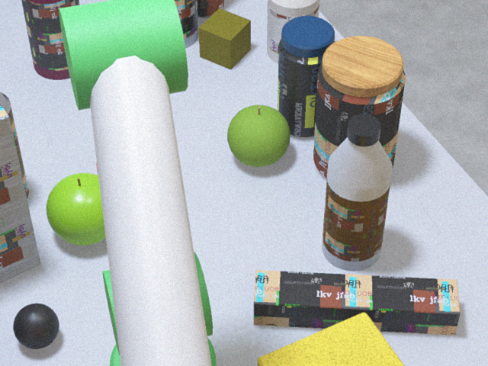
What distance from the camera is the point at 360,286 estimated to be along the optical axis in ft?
3.440

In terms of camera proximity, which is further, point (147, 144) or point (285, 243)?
point (285, 243)

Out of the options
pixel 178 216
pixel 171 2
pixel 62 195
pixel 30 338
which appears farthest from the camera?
pixel 62 195

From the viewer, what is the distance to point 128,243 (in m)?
0.704

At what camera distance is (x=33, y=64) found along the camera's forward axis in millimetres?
1328

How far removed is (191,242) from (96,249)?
0.418 m

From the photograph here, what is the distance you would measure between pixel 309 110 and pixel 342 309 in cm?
26.1

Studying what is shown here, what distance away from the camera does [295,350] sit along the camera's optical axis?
99.2 centimetres

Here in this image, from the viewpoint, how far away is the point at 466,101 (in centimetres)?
238.1

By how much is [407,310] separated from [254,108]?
288mm

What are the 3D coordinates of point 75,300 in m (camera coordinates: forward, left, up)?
(1.081, 0.165, -0.116)

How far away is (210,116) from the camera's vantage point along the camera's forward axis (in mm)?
1264

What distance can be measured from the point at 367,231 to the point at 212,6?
44.0cm

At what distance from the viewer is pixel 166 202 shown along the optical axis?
28.27 inches

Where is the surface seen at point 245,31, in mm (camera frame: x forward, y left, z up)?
(1312, -1, 180)

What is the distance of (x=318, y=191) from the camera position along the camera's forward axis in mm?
1181

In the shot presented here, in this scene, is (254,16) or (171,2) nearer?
(171,2)

